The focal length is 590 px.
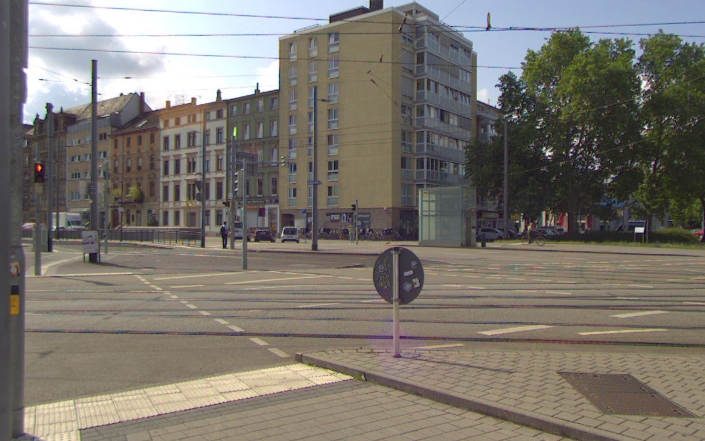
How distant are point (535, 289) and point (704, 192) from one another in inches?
2156

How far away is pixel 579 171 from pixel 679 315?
5001 centimetres

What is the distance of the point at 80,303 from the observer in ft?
32.6

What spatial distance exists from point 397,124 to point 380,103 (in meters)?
2.85

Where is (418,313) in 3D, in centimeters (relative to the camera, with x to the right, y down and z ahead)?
(108, 146, 974)

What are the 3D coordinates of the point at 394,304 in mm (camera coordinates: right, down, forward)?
(739, 1446, 10631)

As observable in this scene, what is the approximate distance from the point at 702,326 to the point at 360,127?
54.9 meters

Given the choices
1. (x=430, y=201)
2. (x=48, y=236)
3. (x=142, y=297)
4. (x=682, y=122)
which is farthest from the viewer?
(x=682, y=122)

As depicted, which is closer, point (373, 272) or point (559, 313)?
point (559, 313)

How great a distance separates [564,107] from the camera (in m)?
54.9

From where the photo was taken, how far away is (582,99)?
52764mm

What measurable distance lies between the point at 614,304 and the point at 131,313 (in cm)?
849

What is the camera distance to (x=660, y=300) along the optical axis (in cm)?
1207

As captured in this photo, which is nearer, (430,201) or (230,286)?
(230,286)

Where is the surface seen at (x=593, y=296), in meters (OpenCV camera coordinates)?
(4.85, 1.48, 12.21)

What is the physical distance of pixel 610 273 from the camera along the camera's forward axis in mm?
18678

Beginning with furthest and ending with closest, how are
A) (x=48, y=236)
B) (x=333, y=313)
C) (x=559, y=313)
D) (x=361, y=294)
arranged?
(x=48, y=236), (x=361, y=294), (x=559, y=313), (x=333, y=313)

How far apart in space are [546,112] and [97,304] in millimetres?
54828

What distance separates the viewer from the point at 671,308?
10842 mm

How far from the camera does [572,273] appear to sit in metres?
18.0

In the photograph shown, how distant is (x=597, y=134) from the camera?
182ft

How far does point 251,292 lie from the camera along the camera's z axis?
1203cm

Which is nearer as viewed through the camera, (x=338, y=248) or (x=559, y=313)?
(x=559, y=313)
